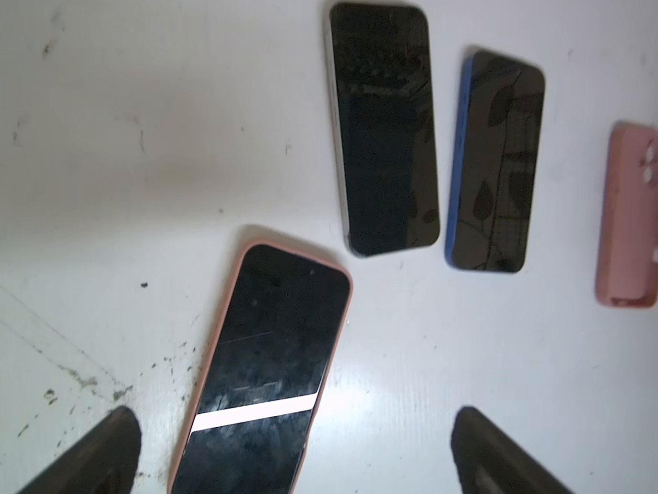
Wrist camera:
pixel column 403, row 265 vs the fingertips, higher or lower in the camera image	higher
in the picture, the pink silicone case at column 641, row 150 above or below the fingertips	above
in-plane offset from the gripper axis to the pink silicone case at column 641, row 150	32 centimetres to the right / 3 centimetres up
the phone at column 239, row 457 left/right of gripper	left
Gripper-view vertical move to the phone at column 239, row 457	down
